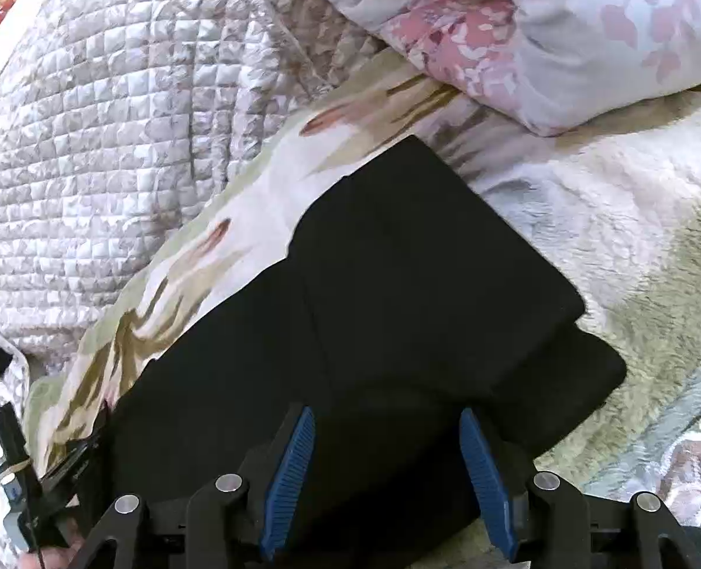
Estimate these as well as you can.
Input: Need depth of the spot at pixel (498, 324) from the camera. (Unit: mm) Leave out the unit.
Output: 122
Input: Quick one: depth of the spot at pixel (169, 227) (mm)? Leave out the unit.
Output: 490
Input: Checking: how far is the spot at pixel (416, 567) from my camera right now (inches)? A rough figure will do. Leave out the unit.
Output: 5
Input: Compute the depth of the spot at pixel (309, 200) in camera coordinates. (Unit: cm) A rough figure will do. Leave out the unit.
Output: 27
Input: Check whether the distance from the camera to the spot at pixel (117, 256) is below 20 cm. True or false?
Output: false
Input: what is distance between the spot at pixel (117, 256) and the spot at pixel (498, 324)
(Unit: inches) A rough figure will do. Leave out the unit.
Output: 22
